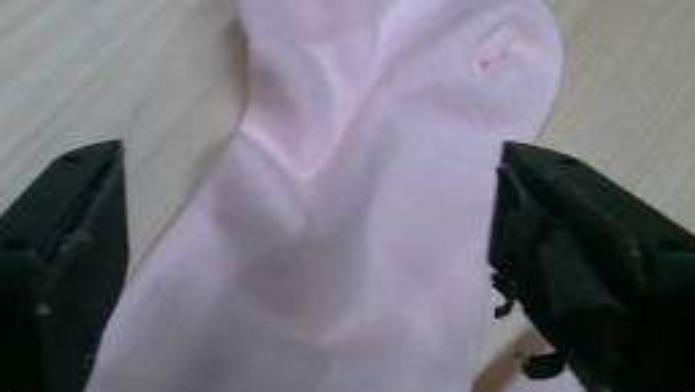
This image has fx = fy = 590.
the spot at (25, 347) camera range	7cm
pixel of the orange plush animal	Not visible
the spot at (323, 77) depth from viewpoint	15cm
